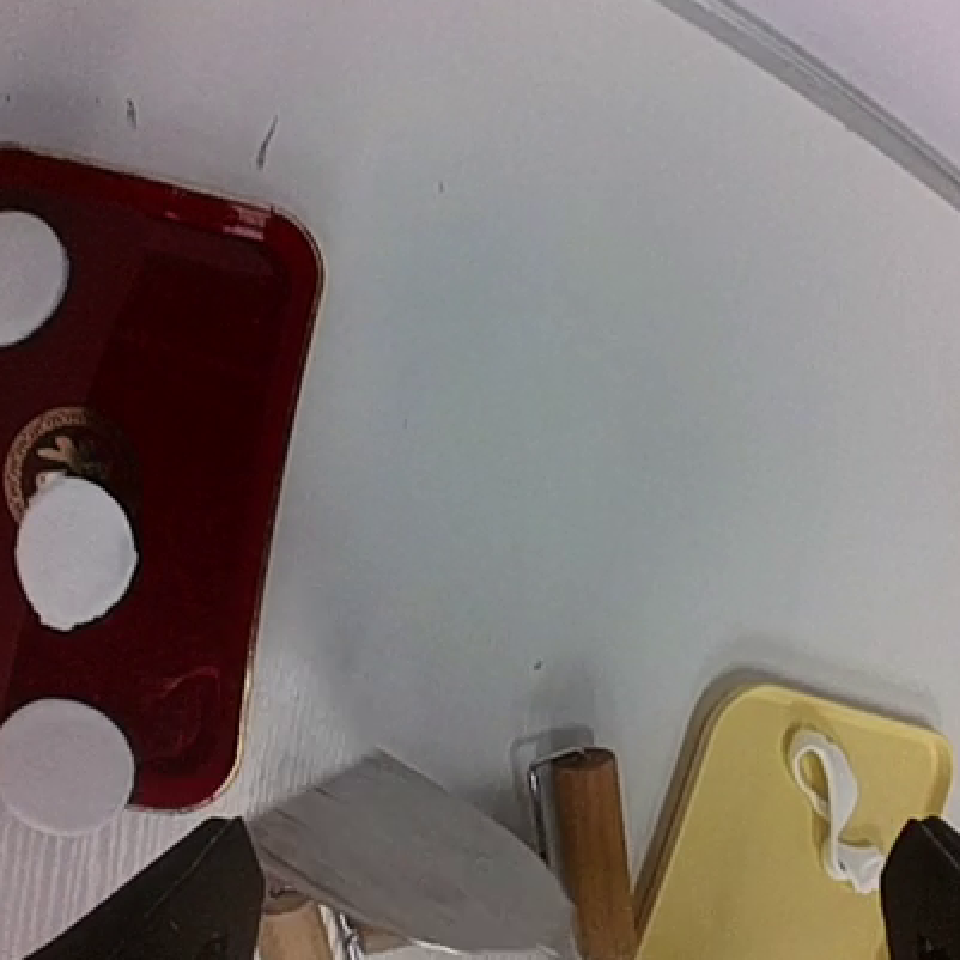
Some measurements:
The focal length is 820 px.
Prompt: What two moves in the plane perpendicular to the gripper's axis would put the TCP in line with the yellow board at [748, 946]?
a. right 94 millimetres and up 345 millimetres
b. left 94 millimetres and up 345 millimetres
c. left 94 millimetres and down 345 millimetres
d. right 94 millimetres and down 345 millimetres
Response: d

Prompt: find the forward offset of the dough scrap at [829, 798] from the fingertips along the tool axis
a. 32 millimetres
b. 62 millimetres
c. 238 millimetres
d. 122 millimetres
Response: c

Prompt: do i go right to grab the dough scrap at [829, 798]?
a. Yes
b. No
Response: a

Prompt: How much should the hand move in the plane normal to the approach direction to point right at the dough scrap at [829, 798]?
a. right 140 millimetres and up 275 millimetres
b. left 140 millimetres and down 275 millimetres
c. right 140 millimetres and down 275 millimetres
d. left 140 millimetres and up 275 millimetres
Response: c

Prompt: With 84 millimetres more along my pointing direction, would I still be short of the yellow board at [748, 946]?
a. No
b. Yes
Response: b

